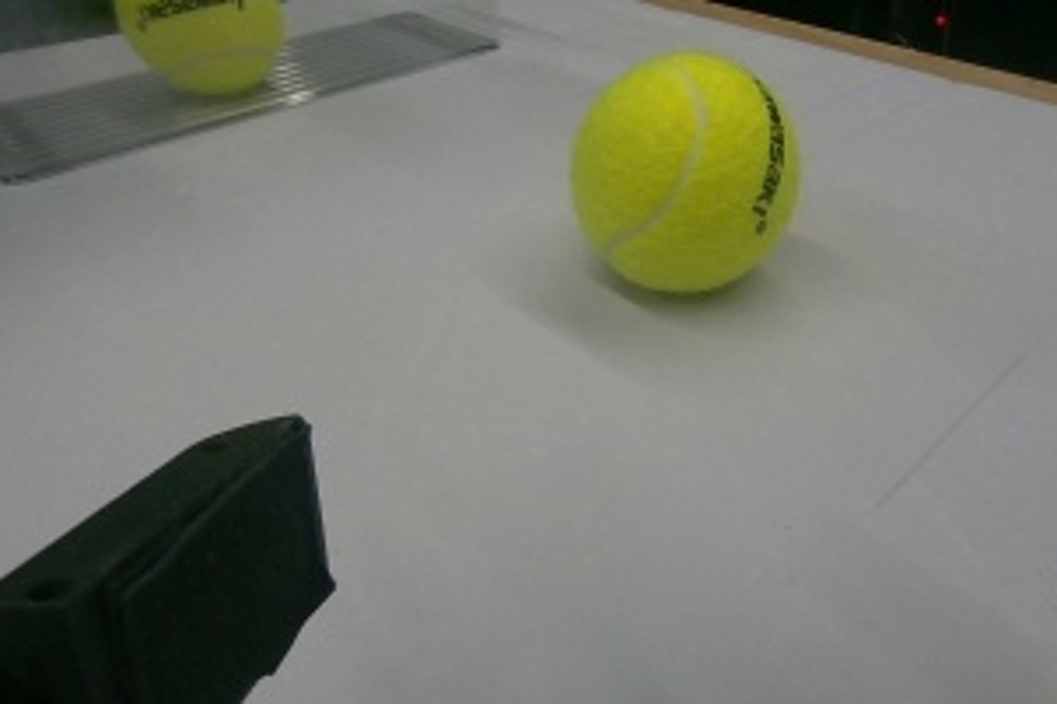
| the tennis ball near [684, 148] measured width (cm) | 6.2 |
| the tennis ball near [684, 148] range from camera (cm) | 19.1 |
